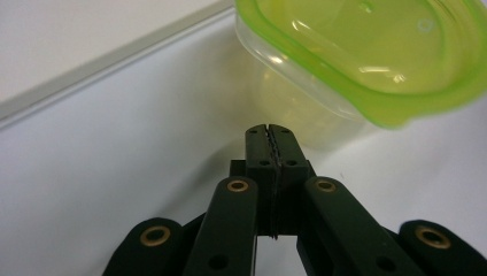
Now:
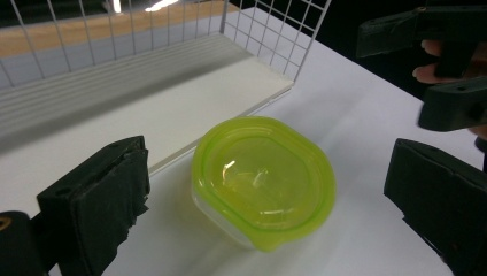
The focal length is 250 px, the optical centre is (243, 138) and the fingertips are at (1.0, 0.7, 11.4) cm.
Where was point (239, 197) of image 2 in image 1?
[320, 42]
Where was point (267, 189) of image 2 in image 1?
[370, 35]
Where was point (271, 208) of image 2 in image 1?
[380, 65]
